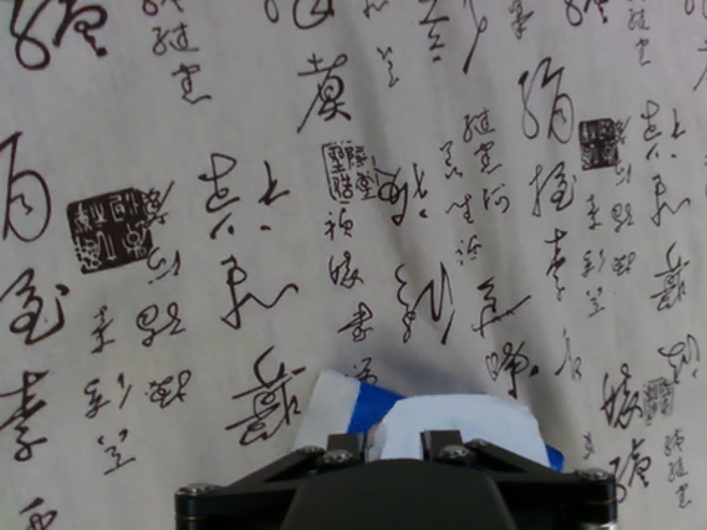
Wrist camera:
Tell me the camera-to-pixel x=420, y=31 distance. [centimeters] 35.1
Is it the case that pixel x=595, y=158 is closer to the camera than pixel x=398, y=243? No
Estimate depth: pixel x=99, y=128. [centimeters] 28.7
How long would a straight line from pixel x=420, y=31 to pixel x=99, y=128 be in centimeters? 16.8
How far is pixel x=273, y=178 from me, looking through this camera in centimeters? 31.9
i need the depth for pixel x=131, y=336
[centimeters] 29.7
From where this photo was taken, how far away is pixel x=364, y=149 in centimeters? 34.0
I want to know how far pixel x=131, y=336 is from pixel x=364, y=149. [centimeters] 14.2
